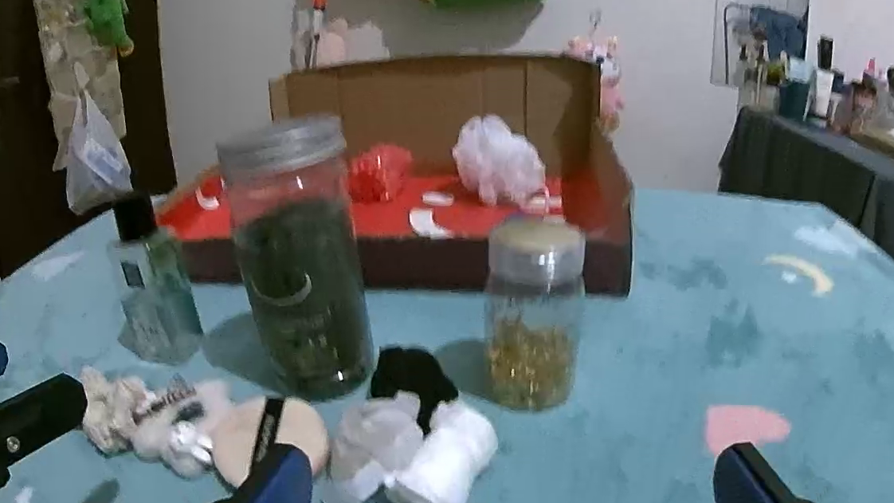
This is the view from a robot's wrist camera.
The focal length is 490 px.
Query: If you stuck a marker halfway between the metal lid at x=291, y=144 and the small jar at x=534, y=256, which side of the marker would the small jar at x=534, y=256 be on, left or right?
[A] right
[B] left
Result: A
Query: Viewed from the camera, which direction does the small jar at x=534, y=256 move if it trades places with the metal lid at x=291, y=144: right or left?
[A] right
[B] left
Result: B
